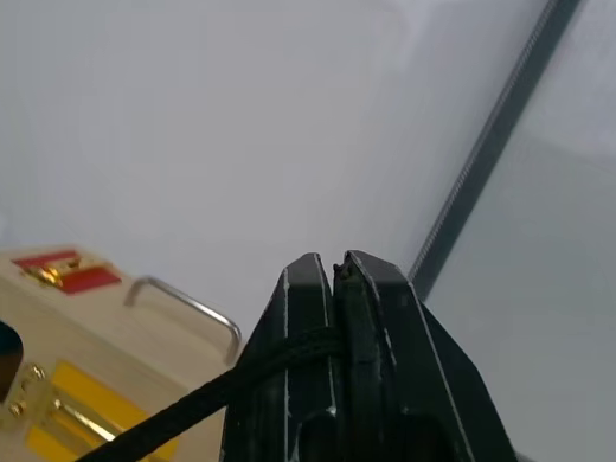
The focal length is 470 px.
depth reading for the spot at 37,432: 313mm.
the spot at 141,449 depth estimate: 72mm.
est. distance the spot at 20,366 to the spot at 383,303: 331mm.
